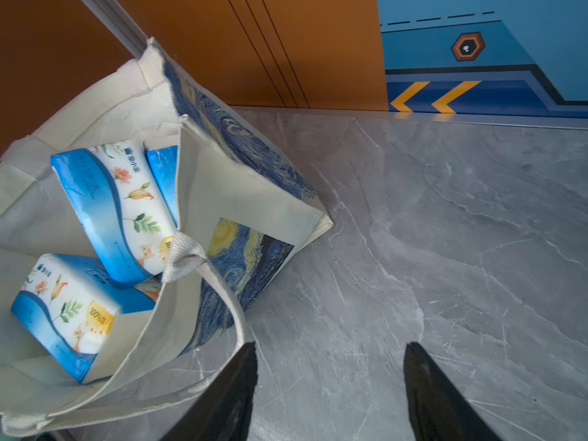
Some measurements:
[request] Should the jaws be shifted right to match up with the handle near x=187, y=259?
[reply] No
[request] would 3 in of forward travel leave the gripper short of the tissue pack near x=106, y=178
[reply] Yes
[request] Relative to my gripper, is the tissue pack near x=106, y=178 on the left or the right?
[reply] Left.
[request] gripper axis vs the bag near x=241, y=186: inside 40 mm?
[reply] No
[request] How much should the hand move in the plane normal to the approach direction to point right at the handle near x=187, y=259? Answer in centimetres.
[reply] Move 11 cm left and 3 cm down.
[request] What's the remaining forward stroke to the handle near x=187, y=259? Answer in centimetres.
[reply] Around 9 cm forward.
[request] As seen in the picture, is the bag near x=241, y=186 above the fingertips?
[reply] Yes.
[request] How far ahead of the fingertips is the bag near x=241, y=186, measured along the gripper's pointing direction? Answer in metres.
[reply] Roughly 0.19 m ahead of the tips.
